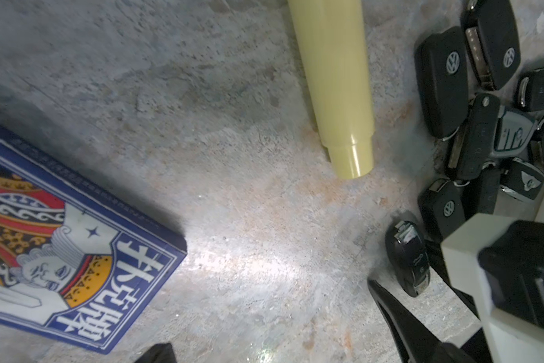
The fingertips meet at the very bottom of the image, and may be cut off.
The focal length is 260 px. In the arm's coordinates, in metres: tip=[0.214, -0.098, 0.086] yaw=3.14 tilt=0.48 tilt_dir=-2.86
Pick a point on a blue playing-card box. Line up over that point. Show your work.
Blue playing-card box: pixel (31, 243)
Spot straight below the gripper: (243, 253)
Gap right in the picture ≈ -0.083 m
Gap up in the picture ≈ 0.035 m
Picture right, in the arm's axes = (cos(yaw), sin(yaw)) = (cos(3.14), sin(3.14)) = (-1.000, 0.002)
Picture up, in the arm's axes = (-sin(yaw), cos(yaw)) = (-0.002, -1.000)
Move = gap right × picture right + gap up × picture up = -0.083 × (-1.000, 0.002) + 0.035 × (-0.002, -1.000) = (0.083, -0.035) m
Target = tip + move = (0.214, -0.098) + (0.083, -0.035) = (0.297, -0.133) m
Length of the move = √(0.083² + (-0.035)²) = 0.090 m
Lined up before moving (within 0.02 m)? 0.090 ≥ 0.02, so no
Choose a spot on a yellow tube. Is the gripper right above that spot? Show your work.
Yellow tube: pixel (333, 68)
Spot straight below the gripper: (243, 253)
Gap right in the picture ≈ 0.041 m
Gap up in the picture ≈ 0.095 m
Picture right, in the arm's axes = (cos(yaw), sin(yaw)) = (cos(3.14), sin(3.14)) = (-1.000, 0.002)
Picture up, in the arm's axes = (-sin(yaw), cos(yaw)) = (-0.002, -1.000)
Move = gap right × picture right + gap up × picture up = 0.041 × (-1.000, 0.002) + 0.095 × (-0.002, -1.000) = (-0.041, -0.095) m
Target = tip + move = (0.214, -0.098) + (-0.041, -0.095) = (0.173, -0.193) m
Length of the move = √((-0.041)² + (-0.095)²) = 0.103 m
Lined up (within 0.02 m)? 0.103 ≥ 0.02, so no
